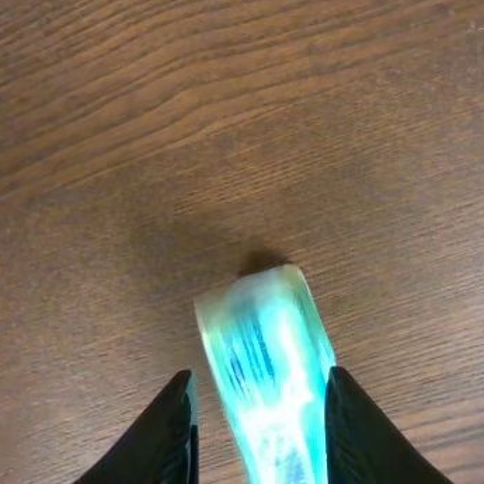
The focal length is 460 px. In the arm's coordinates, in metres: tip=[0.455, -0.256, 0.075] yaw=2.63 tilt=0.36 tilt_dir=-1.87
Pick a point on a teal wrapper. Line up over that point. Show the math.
Teal wrapper: pixel (268, 348)
Going straight down, the gripper lands at: (270, 345)
Error right in the picture ≈ 0.000 m
Error up in the picture ≈ -0.001 m
Picture right, in the arm's axes = (cos(yaw), sin(yaw)) = (cos(2.63), sin(2.63)) = (-0.872, 0.490)
Picture up, in the arm's axes = (-sin(yaw), cos(yaw)) = (-0.490, -0.872)
Move = error right × picture right + error up × picture up = 0.000 × (-0.872, 0.490) + (-0.001) × (-0.490, -0.872) = (0.000, 0.001) m
Goal = tip + move = (0.455, -0.256) + (0.000, 0.001) = (0.455, -0.255) m
Length of the move = √(0.000² + 0.001²) = 0.001 m
Lined up before the move (within 0.02 m)? 0.001 < 0.02, so yes
